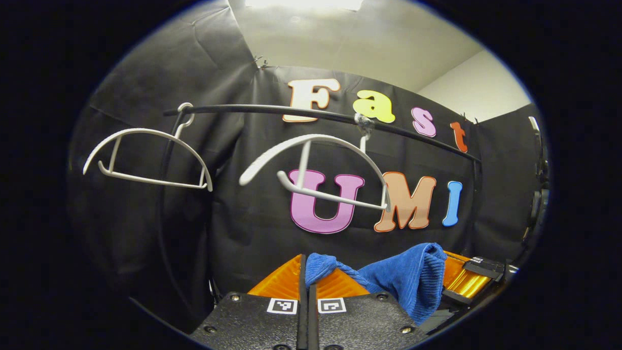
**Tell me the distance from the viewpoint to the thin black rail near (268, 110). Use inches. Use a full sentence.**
The distance between the lens and the thin black rail near (268, 110) is 9.9 inches.

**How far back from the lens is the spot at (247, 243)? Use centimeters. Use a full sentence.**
From the viewpoint of this photo, the spot at (247, 243) is 58.5 centimeters away.

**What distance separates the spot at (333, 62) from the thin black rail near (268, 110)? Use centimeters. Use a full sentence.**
Going straight from the spot at (333, 62) to the thin black rail near (268, 110) covers 183.1 centimeters.

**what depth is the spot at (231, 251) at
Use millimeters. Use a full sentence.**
Relative to the camera, the spot at (231, 251) sits at a depth of 560 millimeters.

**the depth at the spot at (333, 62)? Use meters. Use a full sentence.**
The spot at (333, 62) has a depth from the camera of 1.427 meters.

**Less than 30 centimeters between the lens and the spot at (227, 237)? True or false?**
False

